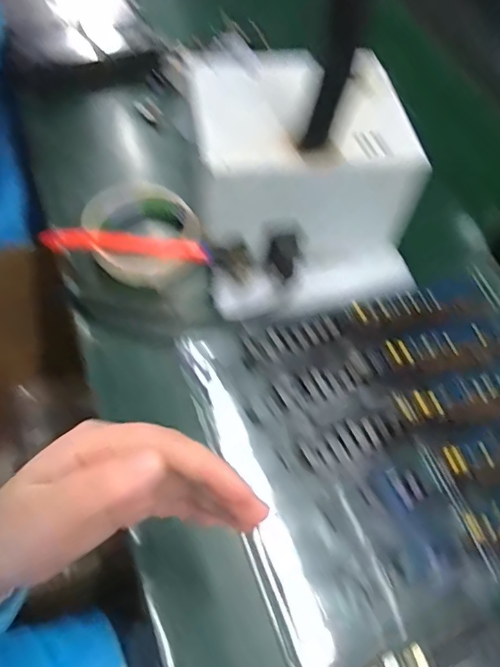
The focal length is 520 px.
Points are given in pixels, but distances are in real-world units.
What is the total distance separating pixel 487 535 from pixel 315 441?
0.121 meters

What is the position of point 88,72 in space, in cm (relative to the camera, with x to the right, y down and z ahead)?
(-16.5, -26.6, 53.0)

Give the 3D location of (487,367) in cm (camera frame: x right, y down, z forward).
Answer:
(17.5, 2.5, 37.8)

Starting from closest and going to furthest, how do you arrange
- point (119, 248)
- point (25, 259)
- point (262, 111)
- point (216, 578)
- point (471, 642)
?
point (471, 642) → point (216, 578) → point (262, 111) → point (119, 248) → point (25, 259)

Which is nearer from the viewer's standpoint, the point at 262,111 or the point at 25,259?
the point at 262,111

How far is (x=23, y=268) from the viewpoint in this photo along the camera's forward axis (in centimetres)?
69.3

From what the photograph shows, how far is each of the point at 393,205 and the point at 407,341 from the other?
10.1 cm

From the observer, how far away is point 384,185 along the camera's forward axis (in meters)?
0.367

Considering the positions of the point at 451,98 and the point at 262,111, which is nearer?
the point at 262,111

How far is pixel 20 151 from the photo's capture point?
0.551m

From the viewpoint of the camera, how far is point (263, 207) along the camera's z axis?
0.375 metres

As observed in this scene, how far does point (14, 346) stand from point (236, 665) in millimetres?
621

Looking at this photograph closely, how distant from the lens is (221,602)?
0.315 metres

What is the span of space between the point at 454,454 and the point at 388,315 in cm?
11.2

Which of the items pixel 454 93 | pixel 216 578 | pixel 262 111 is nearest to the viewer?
pixel 216 578

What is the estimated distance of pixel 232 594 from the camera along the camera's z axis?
0.315m

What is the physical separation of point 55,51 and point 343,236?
358 millimetres

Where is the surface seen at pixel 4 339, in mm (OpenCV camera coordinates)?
(-363, 9, 767)

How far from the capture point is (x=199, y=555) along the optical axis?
326 mm

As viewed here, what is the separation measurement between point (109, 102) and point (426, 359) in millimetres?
423

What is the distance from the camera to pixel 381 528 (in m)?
0.320

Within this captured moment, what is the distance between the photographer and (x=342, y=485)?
0.333 metres

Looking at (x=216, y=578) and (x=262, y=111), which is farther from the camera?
(x=262, y=111)
